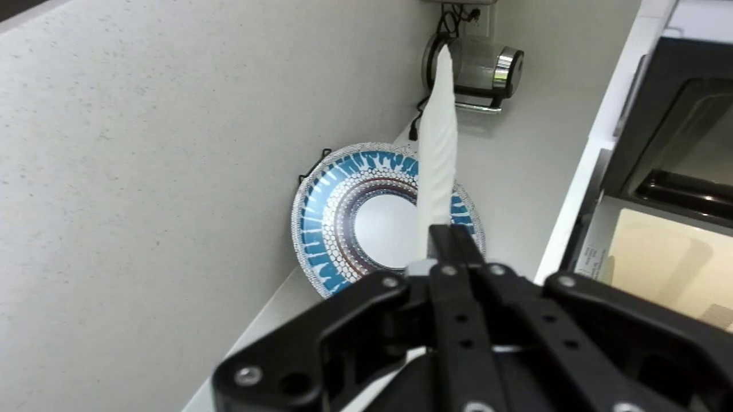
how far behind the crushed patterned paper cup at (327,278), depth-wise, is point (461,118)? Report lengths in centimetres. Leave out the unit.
Not in view
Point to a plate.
(339,208)
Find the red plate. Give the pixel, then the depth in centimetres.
Not in view
